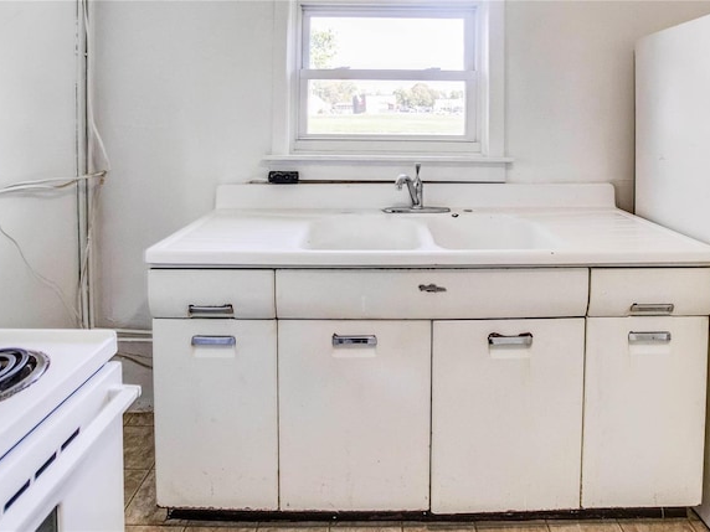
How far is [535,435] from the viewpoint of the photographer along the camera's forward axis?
5.92 feet

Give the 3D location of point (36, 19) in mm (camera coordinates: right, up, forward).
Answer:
(-1020, 791, 2148)

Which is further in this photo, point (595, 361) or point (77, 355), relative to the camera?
point (595, 361)

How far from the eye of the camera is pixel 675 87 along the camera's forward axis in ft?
6.74

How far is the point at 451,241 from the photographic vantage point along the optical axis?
2.35m

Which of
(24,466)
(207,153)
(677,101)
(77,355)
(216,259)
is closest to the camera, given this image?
(24,466)

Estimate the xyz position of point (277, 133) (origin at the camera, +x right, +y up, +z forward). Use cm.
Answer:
(-29, 49, 247)

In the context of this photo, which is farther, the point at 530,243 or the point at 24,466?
the point at 530,243

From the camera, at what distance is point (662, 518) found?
1905 millimetres

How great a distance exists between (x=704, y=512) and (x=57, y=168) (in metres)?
2.32

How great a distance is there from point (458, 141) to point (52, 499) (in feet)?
6.83

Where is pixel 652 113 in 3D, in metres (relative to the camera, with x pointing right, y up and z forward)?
(1.00, 0.51, 2.24)

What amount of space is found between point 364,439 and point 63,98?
1.57m

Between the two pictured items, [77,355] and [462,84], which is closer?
[77,355]

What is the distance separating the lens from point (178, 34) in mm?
2451

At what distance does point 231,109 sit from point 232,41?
0.81 feet

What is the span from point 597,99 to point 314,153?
1077mm

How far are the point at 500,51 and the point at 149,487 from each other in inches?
75.9

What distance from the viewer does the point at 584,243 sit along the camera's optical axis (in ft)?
5.98

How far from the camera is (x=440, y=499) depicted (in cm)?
183

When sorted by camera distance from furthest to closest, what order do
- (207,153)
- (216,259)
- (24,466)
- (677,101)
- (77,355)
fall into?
(207,153) → (677,101) → (216,259) → (77,355) → (24,466)

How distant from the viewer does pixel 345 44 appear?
8.50 feet

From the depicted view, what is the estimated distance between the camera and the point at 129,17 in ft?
8.00
